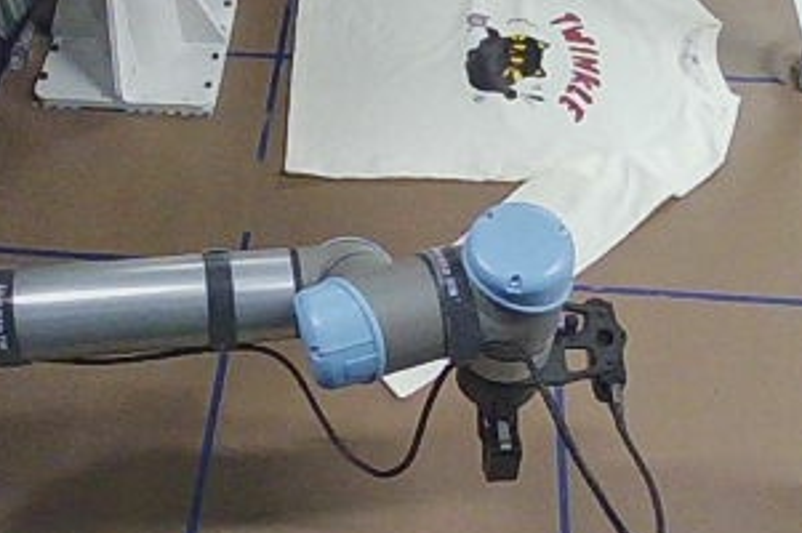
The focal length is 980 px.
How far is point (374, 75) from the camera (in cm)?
145.3
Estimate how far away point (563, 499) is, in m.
1.074
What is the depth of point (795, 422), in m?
1.123
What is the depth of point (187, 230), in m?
1.284
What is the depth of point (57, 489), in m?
1.079
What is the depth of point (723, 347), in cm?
118.9
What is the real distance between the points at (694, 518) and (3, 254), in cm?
89.3
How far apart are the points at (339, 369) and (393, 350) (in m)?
0.038
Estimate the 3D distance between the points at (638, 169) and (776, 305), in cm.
25.8
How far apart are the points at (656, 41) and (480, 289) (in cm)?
99.1
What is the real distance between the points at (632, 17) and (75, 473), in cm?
106.2
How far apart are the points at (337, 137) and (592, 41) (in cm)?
43.8
